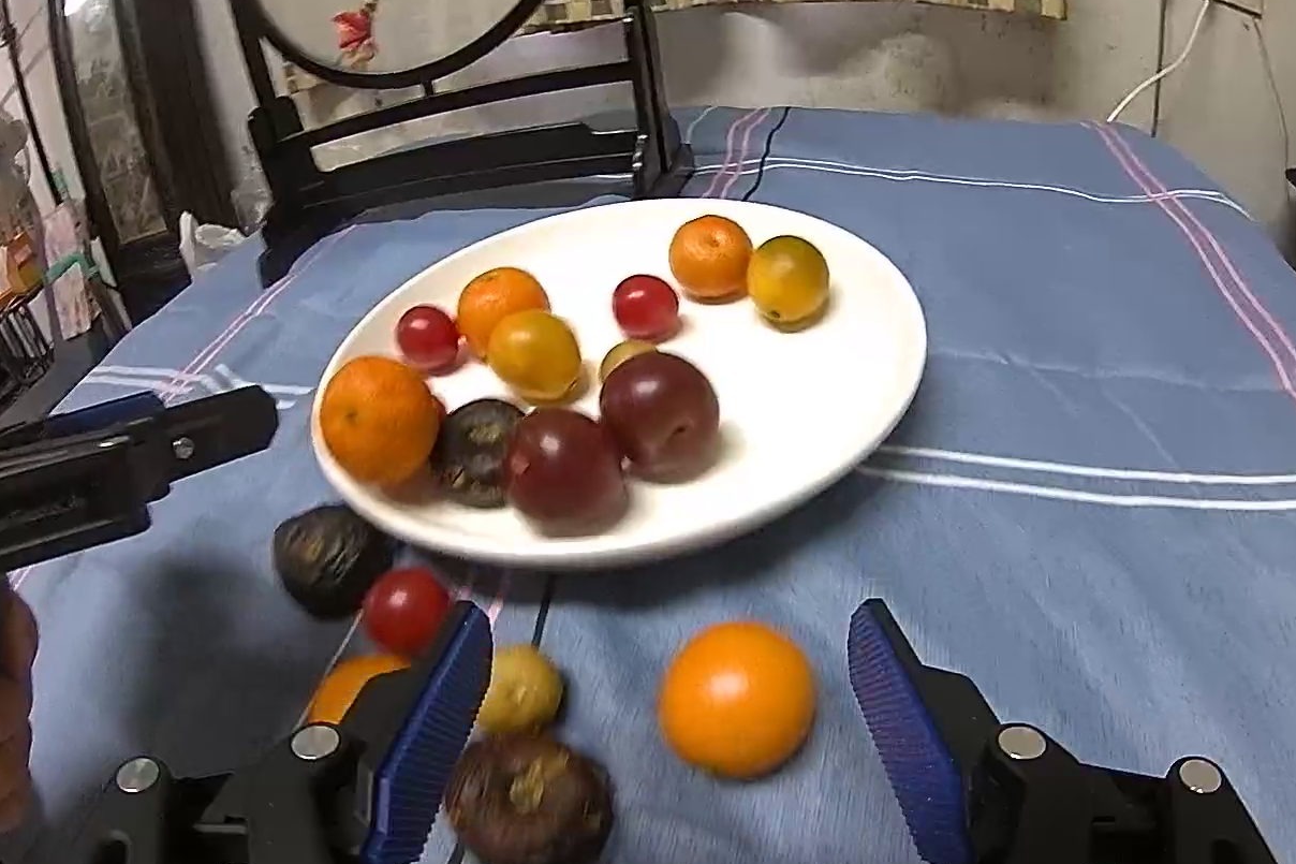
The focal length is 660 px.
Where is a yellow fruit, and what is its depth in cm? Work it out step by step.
Position in the image: (784, 275)
Endpoints: (747, 281), (828, 281)
Size in the image = 828 - 747 = 81 px
Physical size ~ 3.6 cm
Depth = focal length * physical size / size in the image = 660 * 3.6 / 81 = 29.3 cm
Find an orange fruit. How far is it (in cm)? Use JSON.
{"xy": [736, 702], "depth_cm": 14.1}
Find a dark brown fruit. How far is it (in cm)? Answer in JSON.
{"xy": [528, 803], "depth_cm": 13.7}
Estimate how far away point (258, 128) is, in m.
0.444
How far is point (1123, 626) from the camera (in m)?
0.162
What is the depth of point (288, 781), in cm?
6.3
